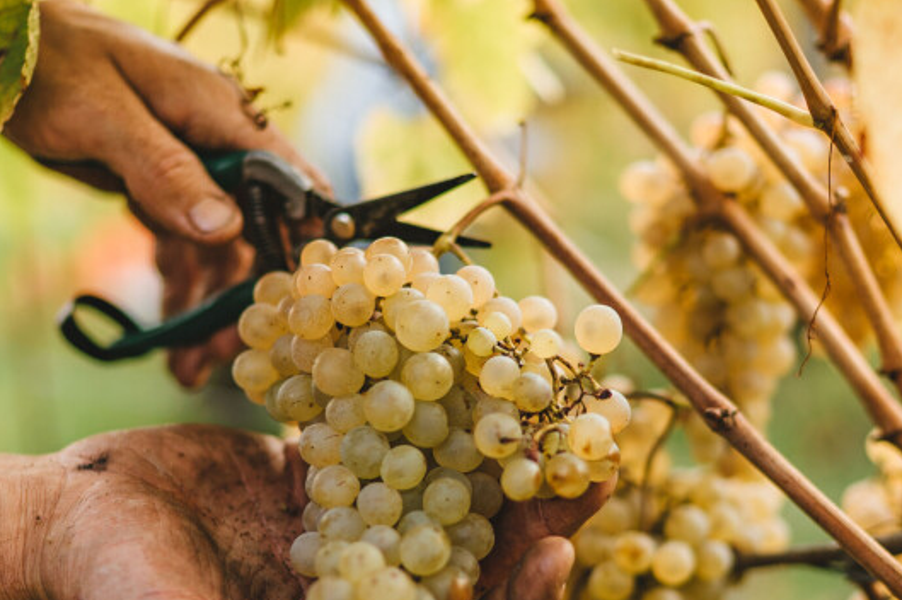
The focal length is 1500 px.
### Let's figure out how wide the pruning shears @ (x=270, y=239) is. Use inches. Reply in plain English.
I'd estimate 2.0 in.

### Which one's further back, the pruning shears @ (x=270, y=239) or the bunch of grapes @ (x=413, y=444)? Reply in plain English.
The pruning shears, it's more distant.

